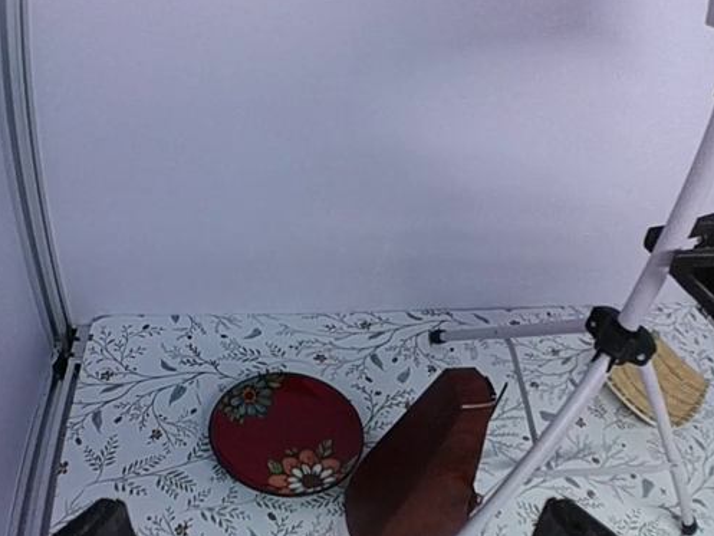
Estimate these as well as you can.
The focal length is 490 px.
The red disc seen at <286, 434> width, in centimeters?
15.6 centimeters
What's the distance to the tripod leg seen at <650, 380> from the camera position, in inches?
13.4 inches
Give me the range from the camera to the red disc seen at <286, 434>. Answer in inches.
19.4 inches
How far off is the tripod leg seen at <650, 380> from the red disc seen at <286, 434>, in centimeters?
35.4 centimeters
